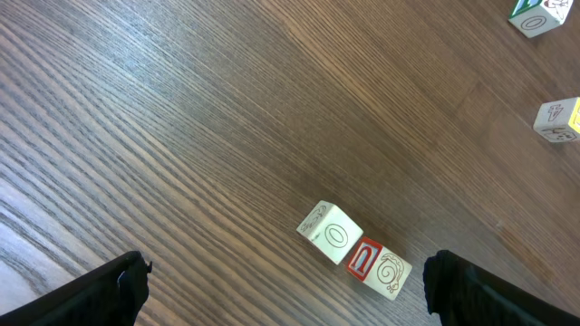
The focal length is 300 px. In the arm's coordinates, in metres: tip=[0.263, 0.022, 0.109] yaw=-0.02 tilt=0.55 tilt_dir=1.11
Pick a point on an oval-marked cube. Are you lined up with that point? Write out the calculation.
Oval-marked cube: at (556, 125)
Going straight down, the gripper lands at: (246, 215)
Error right in the image ≈ 0.280 m
Error up in the image ≈ 0.079 m
Image right, in the arm's axes = (cos(yaw), sin(yaw)) = (cos(-0.02), sin(-0.02)) = (1.000, -0.020)
Image up, in the arm's axes = (-sin(yaw), cos(yaw)) = (0.020, 1.000)
Move = error right · image right + error up · image up = 0.280 · (1.000, -0.020) + 0.079 · (0.020, 1.000) = (0.282, 0.073) m
New position = tip + move = (0.263, 0.022) + (0.282, 0.073) = (0.545, 0.095) m
Length of the move = √(0.282² + 0.073²) = 0.291 m
Lined up (within 0.02 m)? 0.291 ≥ 0.02, so no
